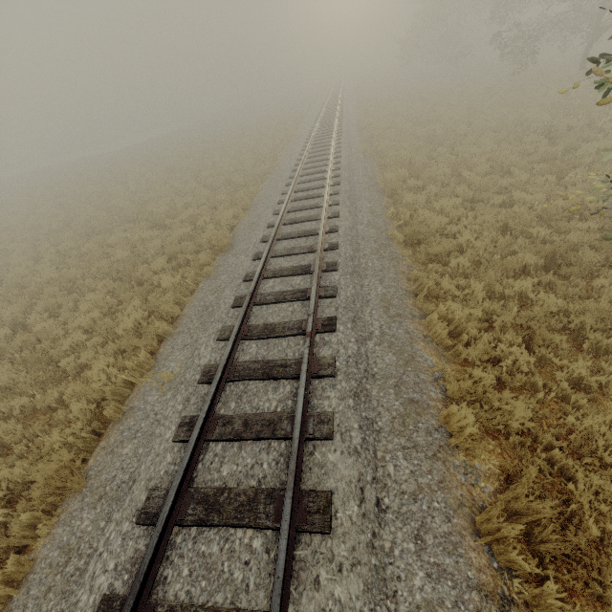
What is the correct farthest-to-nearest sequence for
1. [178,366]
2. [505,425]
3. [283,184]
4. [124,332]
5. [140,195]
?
[140,195]
[283,184]
[124,332]
[178,366]
[505,425]

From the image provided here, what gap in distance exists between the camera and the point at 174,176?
21891 mm

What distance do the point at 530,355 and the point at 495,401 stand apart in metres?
1.78

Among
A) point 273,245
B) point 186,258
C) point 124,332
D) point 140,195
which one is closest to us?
point 124,332

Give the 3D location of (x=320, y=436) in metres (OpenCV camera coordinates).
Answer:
(0.21, 1.82, 4.28)

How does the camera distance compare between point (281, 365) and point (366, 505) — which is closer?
point (366, 505)

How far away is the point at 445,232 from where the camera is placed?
8.79m

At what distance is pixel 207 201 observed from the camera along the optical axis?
15.4m

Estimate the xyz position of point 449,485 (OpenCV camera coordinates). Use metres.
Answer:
(1.76, 2.19, 3.75)

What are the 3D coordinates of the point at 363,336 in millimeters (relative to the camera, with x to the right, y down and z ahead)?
(1108, 577, 5859)

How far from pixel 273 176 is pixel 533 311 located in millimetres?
13928

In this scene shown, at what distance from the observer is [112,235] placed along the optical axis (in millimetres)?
14578

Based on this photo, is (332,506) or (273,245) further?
(273,245)

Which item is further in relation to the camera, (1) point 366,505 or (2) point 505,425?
(2) point 505,425

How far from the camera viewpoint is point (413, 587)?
3.07 m

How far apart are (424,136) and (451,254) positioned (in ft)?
38.2

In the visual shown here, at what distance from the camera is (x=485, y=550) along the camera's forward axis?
3301mm

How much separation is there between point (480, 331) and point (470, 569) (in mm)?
3977

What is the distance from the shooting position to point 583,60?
20.9 metres

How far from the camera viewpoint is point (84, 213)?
1867 cm

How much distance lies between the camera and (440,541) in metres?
3.30
